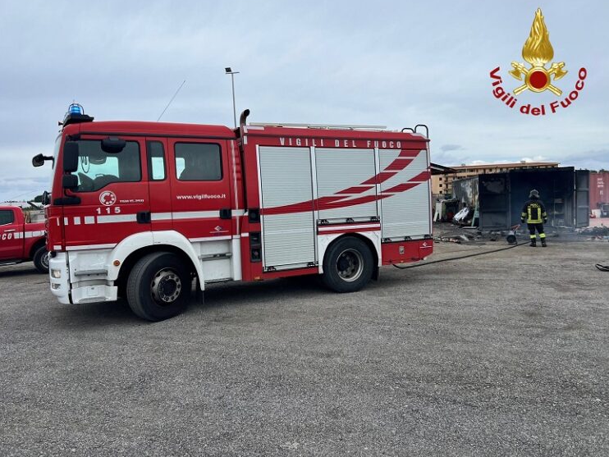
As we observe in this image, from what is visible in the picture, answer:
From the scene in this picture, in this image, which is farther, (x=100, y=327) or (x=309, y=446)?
(x=100, y=327)

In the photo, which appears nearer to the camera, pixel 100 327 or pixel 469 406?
pixel 469 406

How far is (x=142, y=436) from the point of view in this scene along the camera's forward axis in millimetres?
3126

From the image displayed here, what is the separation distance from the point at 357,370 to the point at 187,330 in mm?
2431

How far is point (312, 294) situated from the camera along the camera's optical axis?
7735 mm

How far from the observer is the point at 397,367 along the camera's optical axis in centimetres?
423

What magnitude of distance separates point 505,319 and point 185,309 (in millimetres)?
4333

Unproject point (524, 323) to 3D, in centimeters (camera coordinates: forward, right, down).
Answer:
(554, 261, 113)

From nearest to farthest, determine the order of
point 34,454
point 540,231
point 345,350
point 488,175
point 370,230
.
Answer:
point 34,454
point 345,350
point 370,230
point 540,231
point 488,175

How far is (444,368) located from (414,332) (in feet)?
3.60

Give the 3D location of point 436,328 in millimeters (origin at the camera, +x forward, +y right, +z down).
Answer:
(5397, 1526, 1160)

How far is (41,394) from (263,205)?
388cm

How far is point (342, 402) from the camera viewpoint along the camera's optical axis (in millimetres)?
3559

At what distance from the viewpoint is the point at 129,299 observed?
6.01 m

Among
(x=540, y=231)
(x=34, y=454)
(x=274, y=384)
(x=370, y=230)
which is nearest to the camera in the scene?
(x=34, y=454)

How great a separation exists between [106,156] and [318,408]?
14.1 feet

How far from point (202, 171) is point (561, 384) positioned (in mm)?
4956

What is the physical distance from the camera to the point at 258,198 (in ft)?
22.7

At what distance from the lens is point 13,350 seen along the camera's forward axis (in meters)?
5.08

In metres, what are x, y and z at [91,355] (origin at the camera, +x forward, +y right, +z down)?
(4.82, -2.22, 1.32)

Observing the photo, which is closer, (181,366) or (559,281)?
(181,366)

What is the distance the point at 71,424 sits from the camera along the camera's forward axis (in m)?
3.33

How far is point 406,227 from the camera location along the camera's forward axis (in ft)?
27.2
